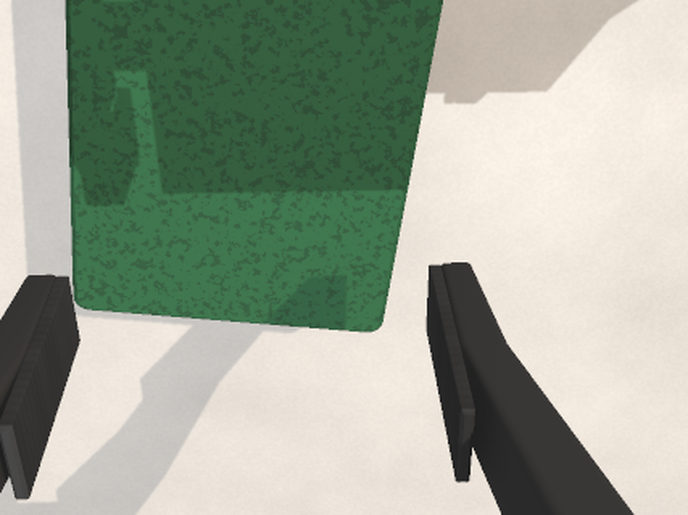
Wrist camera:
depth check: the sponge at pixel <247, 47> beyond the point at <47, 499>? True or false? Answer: False
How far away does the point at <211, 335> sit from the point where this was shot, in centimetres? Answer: 22.9 cm
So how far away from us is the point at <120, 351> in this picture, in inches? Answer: 9.1 in
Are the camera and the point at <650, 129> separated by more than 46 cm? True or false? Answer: False
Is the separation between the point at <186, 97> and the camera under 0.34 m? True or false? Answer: True
